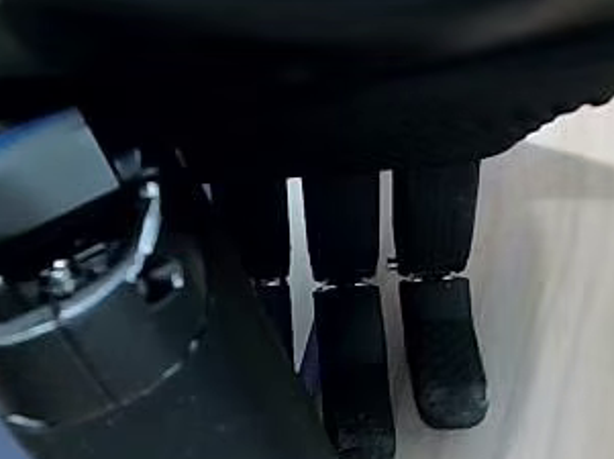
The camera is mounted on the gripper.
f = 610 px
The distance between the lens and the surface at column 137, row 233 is 0.05 m.
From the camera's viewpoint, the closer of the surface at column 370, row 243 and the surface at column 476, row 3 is the surface at column 476, row 3.
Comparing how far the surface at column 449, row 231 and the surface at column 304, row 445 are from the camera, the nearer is the surface at column 304, row 445.
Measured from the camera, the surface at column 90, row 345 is 0.05 m away.
